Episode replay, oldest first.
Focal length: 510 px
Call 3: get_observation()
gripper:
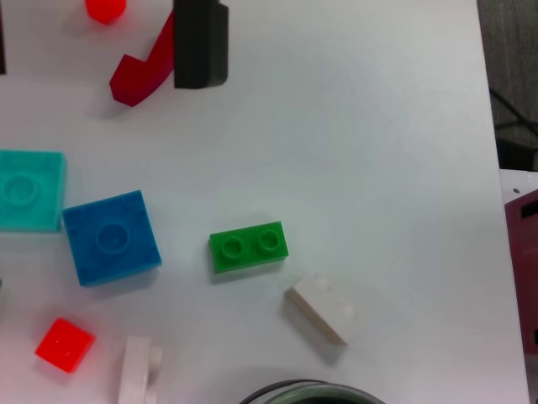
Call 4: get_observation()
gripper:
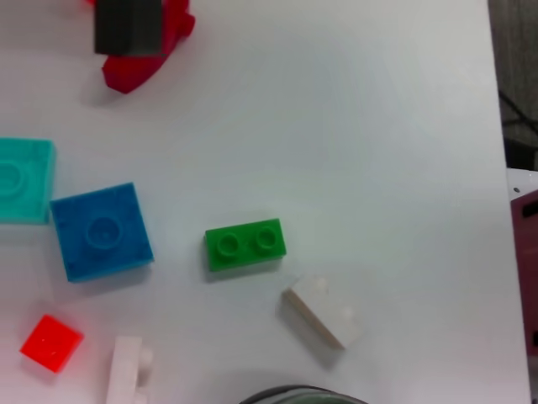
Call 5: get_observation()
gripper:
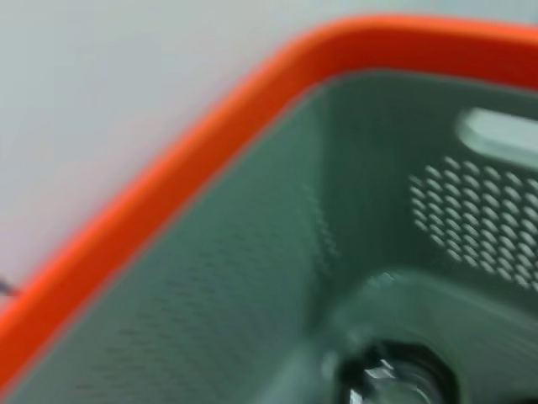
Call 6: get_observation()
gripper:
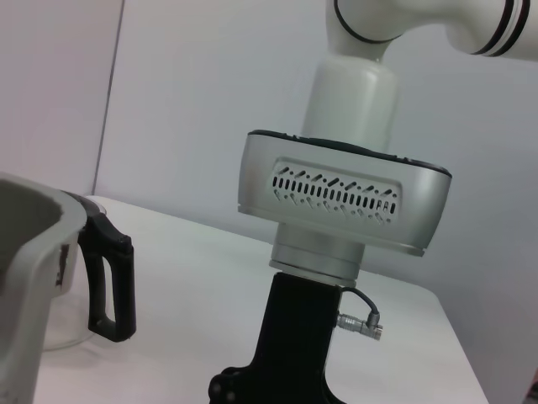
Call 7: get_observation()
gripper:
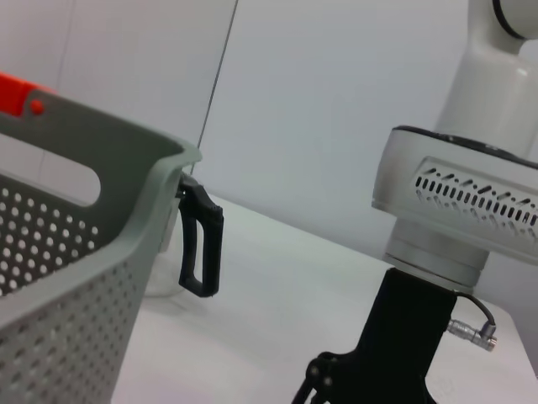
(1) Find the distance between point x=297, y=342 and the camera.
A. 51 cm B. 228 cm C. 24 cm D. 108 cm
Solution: A.
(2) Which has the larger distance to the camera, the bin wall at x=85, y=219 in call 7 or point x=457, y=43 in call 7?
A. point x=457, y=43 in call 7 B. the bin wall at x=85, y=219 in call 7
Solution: A.
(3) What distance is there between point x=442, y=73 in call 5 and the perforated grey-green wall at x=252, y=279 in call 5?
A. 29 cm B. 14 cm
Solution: B.
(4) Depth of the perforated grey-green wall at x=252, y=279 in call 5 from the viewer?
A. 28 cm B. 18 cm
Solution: A.
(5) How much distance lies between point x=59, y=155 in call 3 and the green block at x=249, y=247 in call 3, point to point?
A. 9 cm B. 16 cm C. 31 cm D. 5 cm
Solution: A.
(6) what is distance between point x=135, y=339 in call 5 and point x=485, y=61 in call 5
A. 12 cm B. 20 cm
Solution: B.
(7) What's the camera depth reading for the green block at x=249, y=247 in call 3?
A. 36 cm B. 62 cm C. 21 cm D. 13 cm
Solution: C.
